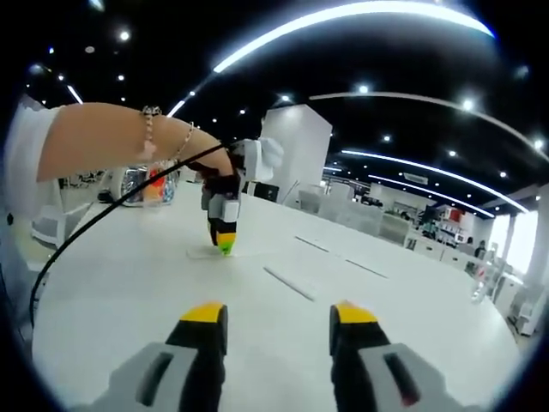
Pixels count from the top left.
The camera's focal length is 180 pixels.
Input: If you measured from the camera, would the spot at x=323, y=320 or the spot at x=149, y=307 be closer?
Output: the spot at x=149, y=307
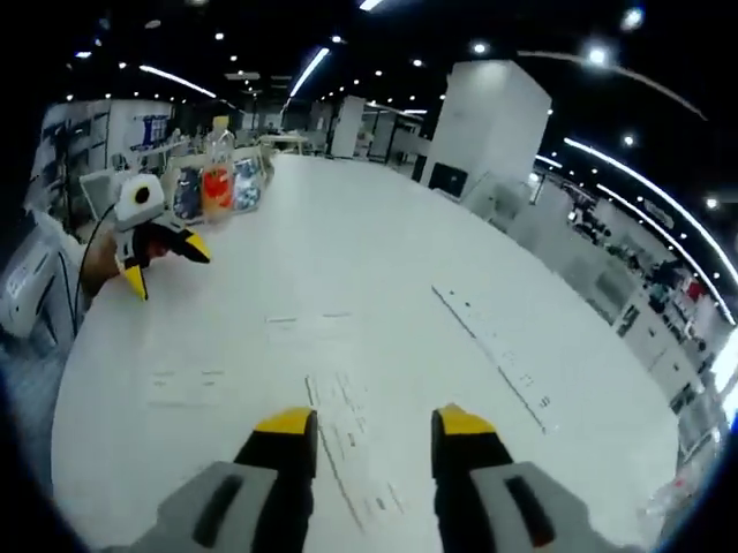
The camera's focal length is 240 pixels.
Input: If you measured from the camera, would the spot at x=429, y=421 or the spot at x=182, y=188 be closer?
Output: the spot at x=429, y=421
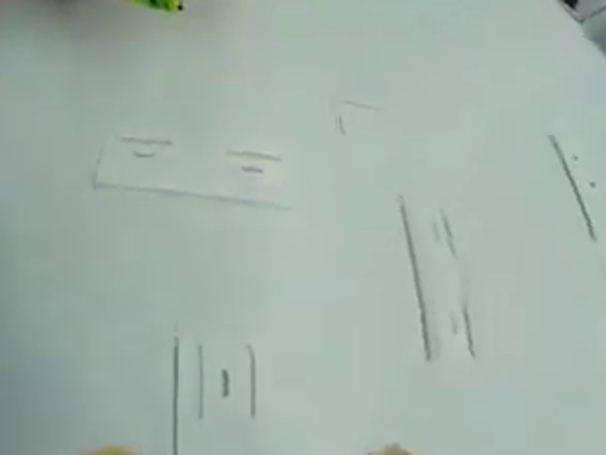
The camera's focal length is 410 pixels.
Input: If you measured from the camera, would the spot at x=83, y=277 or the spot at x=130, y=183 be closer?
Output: the spot at x=83, y=277
